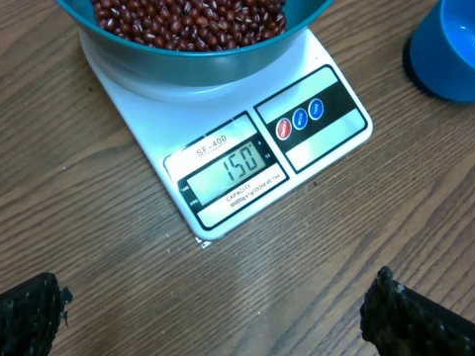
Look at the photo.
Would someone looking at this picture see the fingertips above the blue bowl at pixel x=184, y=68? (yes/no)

No

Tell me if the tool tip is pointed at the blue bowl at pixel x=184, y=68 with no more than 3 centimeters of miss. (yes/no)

No

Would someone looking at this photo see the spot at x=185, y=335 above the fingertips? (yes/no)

No

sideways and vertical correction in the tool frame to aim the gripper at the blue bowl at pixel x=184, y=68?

1.7 centimeters to the left, 5.2 centimeters up

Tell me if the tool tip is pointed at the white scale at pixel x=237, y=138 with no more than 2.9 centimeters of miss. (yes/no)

Yes

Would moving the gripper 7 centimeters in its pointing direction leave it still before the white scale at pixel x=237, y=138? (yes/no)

Yes

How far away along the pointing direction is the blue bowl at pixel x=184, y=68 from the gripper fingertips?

9.3 centimeters

